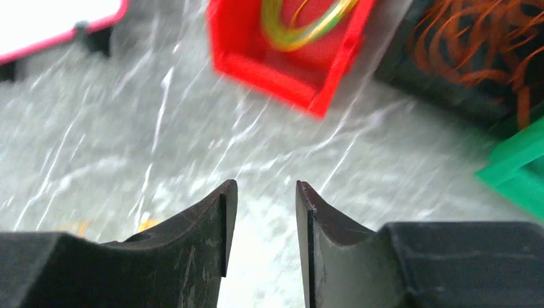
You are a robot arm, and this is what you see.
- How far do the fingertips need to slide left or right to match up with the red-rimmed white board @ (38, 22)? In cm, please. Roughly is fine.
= 25 to the left
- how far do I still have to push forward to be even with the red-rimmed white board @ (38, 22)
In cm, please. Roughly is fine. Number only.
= 21
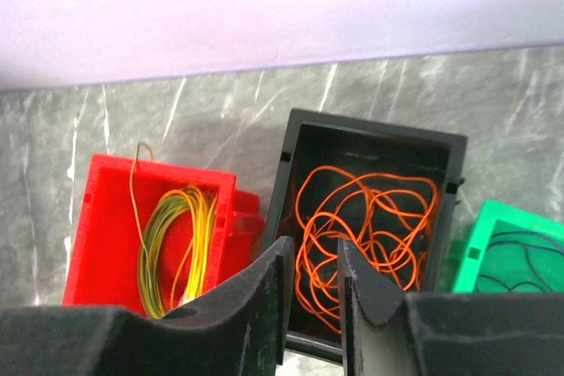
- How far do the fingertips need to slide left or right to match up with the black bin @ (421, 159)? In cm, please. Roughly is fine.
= 7 to the right
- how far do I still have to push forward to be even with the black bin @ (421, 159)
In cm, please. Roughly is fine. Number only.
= 12
